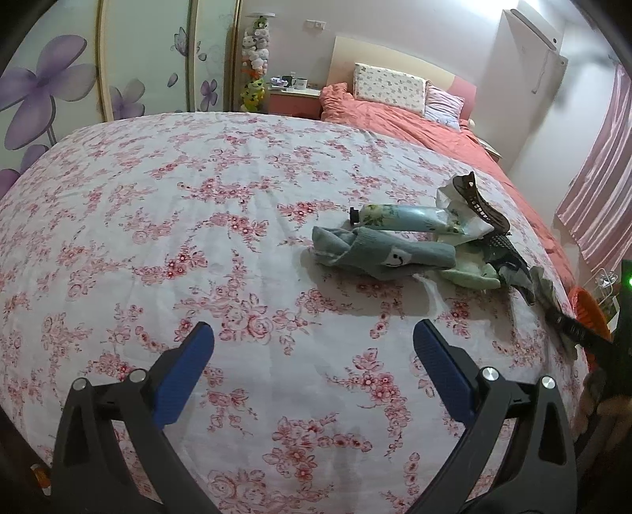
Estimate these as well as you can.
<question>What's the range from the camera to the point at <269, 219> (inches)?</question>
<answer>About 8.4 inches</answer>
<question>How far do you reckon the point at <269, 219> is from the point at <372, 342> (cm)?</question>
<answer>About 13.6 centimeters</answer>
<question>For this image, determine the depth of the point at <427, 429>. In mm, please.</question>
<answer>About 117 millimeters</answer>
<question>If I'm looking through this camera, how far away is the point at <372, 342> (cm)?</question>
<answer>About 15.5 centimeters</answer>
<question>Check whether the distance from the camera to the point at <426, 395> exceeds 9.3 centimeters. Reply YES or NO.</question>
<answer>YES</answer>
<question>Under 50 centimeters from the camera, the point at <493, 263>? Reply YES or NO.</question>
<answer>YES</answer>
